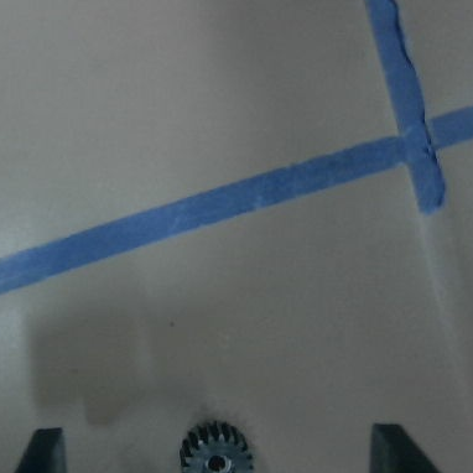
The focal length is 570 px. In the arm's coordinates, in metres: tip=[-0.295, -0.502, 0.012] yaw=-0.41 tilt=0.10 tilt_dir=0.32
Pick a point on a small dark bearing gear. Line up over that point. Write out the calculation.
Small dark bearing gear: pixel (214, 453)
Spot straight below the gripper: (206, 422)
Error right in the image ≈ 0.002 m
Error up in the image ≈ -0.009 m
Image right, in the arm's axes = (cos(yaw), sin(yaw)) = (cos(-0.41), sin(-0.41)) = (0.917, -0.399)
Image up, in the arm's axes = (-sin(yaw), cos(yaw)) = (0.399, 0.917)
Move = error right × image right + error up × image up = 0.002 × (0.917, -0.399) + (-0.009) × (0.399, 0.917) = (-0.002, -0.009) m
Goal = tip + move = (-0.295, -0.502) + (-0.002, -0.009) = (-0.297, -0.511) m
Distance to move = √((-0.002)² + (-0.009)²) = 0.009 m
Lined up before the move (within 0.02 m)? 0.009 < 0.02, so yes
